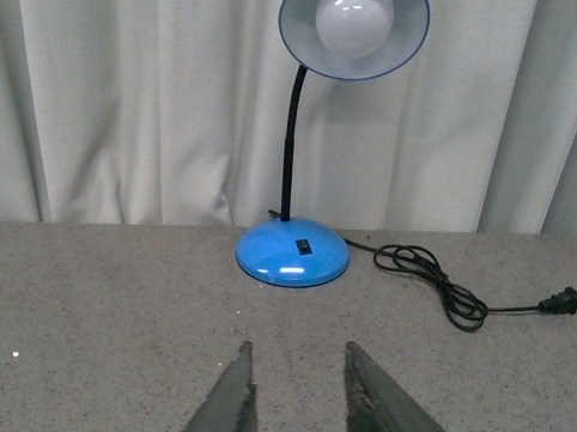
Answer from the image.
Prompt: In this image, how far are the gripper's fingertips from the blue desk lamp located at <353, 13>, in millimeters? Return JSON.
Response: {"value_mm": 333}

